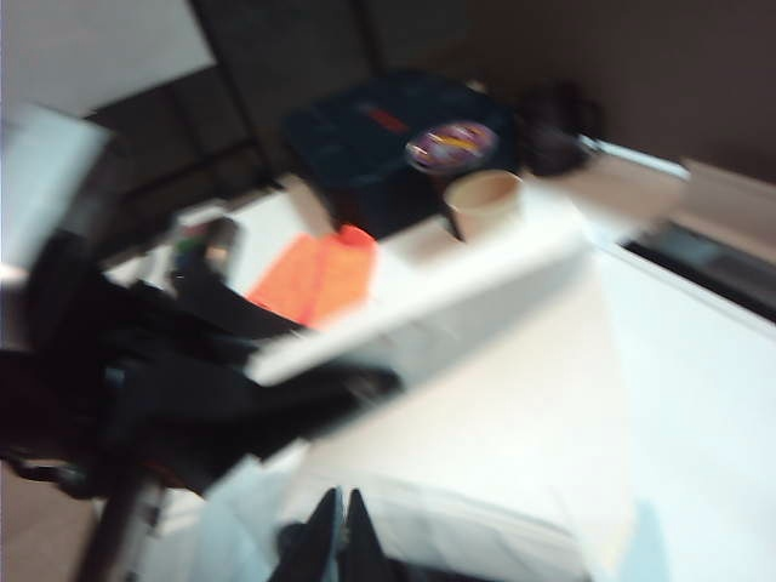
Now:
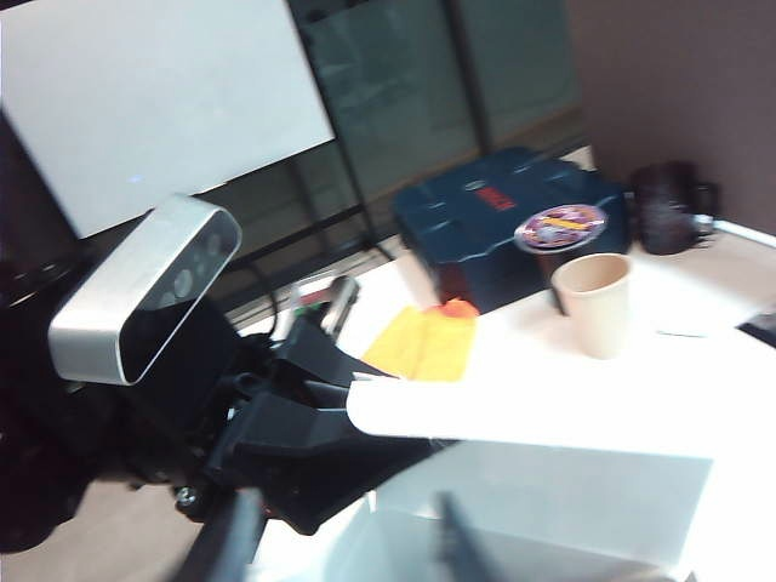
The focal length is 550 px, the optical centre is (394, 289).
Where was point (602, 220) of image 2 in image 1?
[490, 138]
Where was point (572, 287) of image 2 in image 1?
[465, 206]
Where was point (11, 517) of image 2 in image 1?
moved
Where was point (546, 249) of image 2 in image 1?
[437, 168]
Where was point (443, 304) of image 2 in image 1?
[337, 233]
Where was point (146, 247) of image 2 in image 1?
moved
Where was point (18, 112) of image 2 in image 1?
out of view
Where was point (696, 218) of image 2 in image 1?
[580, 139]
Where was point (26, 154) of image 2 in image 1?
out of view
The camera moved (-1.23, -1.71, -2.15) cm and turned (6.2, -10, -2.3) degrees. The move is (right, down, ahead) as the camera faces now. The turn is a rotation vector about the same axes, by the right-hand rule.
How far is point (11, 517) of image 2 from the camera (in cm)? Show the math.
Match in image 1: it moved, so can't triangulate
Depth by eye ≈ 25.5 cm
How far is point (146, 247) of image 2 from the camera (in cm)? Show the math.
Match in image 1: it moved, so can't triangulate
Depth by eye ≈ 18.2 cm
